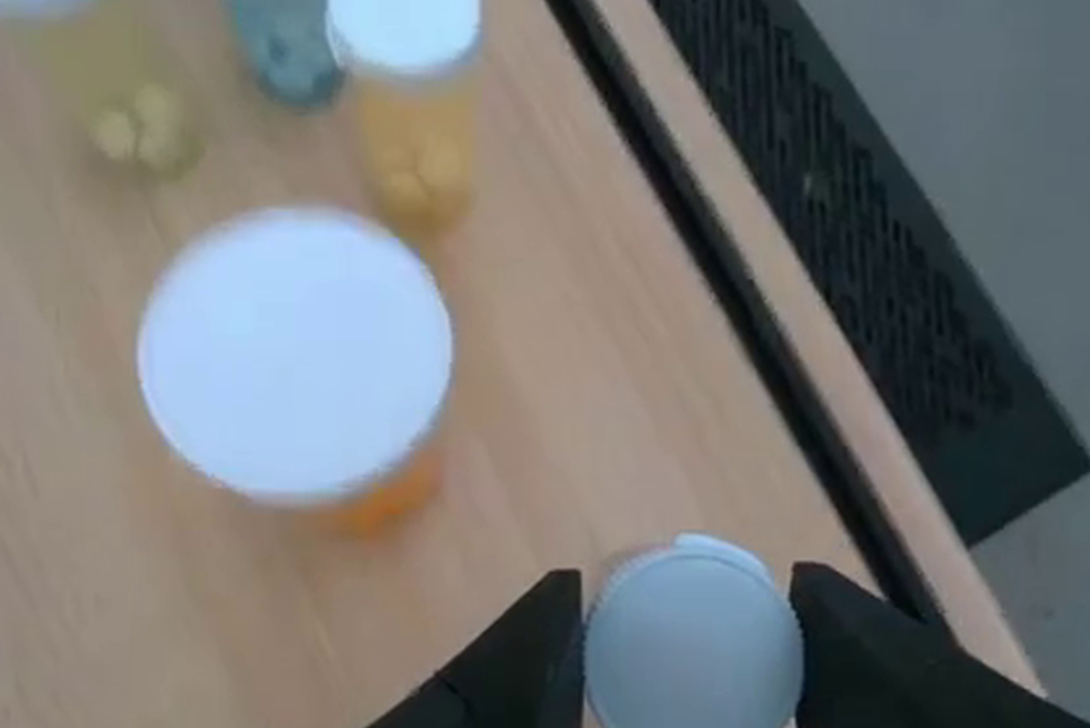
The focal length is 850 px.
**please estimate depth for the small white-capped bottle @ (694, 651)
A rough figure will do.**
99 mm

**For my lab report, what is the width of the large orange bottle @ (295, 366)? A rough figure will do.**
44 mm

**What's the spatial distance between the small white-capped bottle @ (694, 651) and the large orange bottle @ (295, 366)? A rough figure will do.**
70 mm

